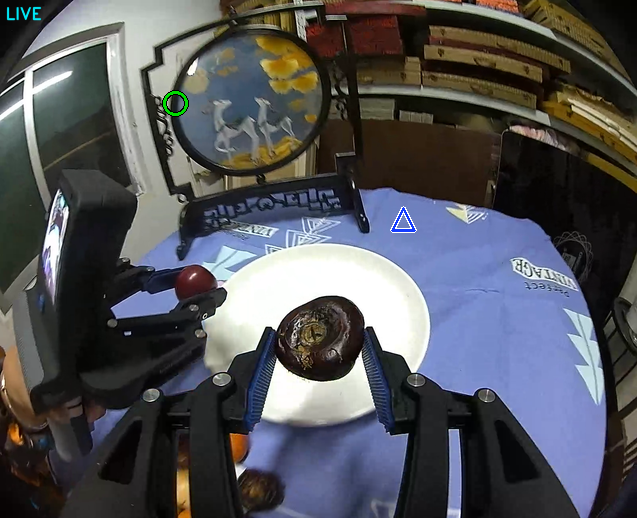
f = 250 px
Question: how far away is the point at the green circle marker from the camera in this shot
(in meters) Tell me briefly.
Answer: It's 0.323 m away.

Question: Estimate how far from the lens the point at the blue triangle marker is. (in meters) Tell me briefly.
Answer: Roughly 0.469 m.

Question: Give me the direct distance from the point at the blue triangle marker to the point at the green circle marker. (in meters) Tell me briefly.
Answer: Straight line: 0.514 m.

